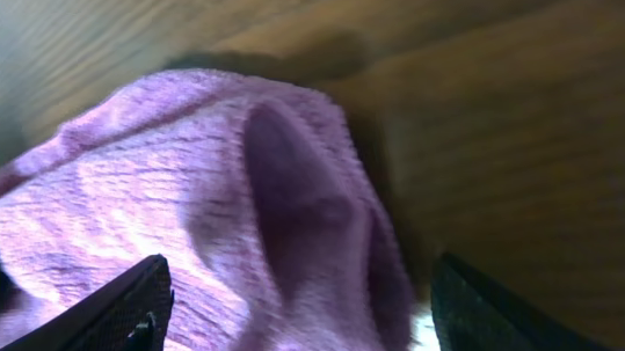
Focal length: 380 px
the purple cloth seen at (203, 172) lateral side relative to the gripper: left
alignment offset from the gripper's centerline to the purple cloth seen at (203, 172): left 2.5 cm / up 2.3 cm
